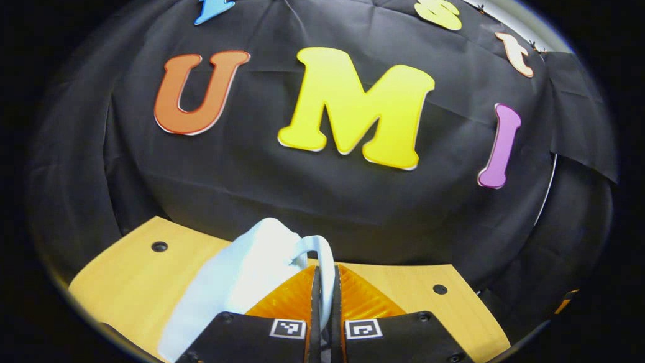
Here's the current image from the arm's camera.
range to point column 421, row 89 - 37.7 centimeters
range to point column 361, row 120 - 40.4 centimeters
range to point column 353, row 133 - 41.3 centimeters
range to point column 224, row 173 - 44.4 centimeters
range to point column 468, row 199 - 45.8 centimeters
